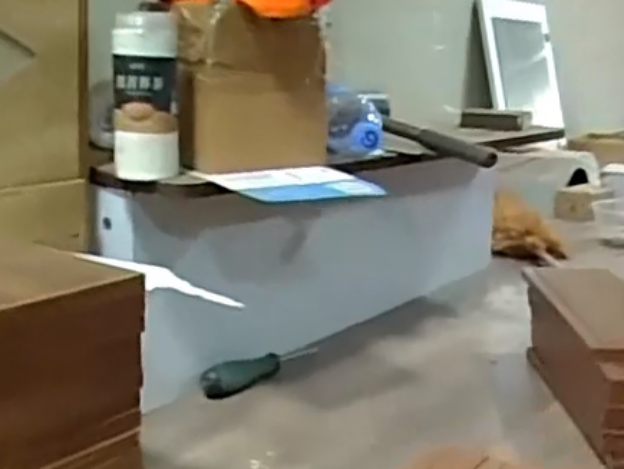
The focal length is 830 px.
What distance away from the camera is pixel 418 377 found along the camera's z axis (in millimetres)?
973

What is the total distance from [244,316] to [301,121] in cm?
25.0

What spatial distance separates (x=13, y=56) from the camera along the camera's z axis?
2.351ft

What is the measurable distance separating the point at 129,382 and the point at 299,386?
462 mm

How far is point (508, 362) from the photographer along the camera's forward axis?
3.426ft

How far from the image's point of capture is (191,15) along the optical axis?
0.776 m

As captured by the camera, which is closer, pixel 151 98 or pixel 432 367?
pixel 151 98

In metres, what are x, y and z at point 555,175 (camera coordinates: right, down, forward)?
(0.550, -0.133, 1.883)

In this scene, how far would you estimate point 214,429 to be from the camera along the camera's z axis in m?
0.816

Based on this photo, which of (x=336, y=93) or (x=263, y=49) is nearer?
(x=263, y=49)

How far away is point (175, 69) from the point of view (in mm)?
764

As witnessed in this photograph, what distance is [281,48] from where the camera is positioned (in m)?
0.820

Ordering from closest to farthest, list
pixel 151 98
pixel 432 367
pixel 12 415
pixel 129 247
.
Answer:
pixel 12 415 < pixel 151 98 < pixel 129 247 < pixel 432 367

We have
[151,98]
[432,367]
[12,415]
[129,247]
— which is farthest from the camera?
[432,367]

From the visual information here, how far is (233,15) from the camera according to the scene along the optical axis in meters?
0.776

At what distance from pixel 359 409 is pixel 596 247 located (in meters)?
0.880

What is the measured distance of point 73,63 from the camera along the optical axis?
2.500ft

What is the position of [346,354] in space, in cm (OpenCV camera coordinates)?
(4.1, 14.5, 100.6)

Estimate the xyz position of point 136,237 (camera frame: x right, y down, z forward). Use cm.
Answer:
(-17.3, 0.3, 81.7)

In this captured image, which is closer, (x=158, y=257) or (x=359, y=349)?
(x=158, y=257)

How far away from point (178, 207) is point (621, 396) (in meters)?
0.440

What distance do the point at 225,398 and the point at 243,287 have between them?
12.0cm

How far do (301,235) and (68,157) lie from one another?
0.339 meters
